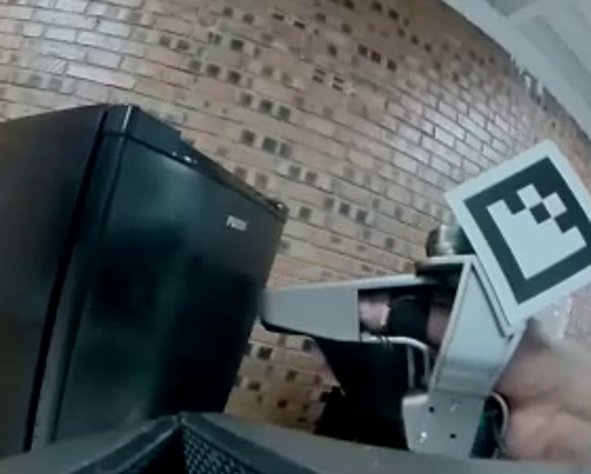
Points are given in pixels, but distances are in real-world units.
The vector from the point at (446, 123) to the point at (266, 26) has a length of 0.836 m.
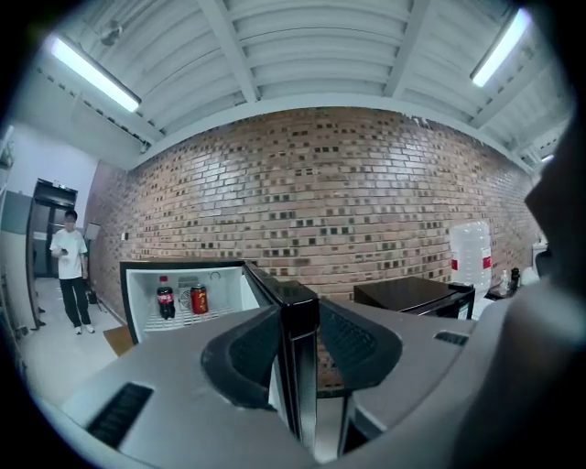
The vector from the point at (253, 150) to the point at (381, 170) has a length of 1.005 m.
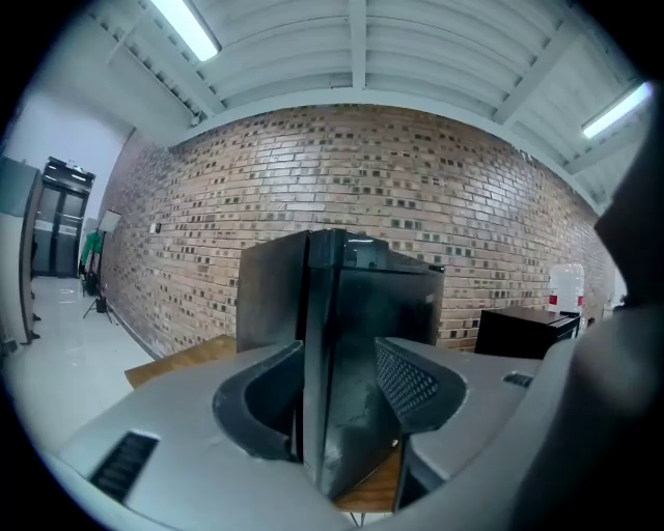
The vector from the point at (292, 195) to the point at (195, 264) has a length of 0.890 m.
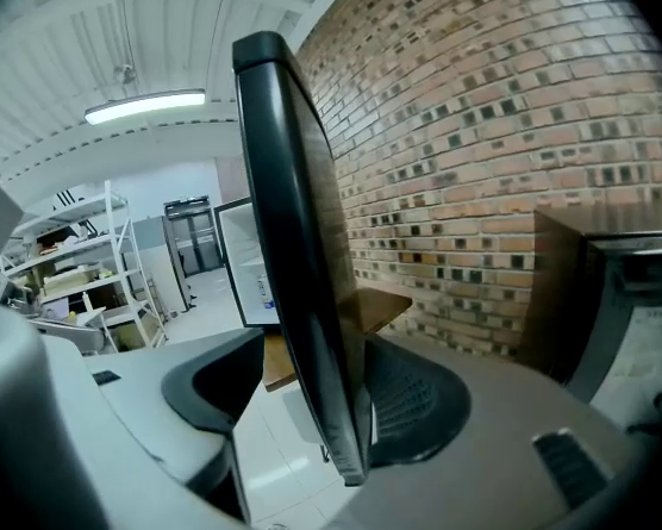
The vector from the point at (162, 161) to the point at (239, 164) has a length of 1.358 m.
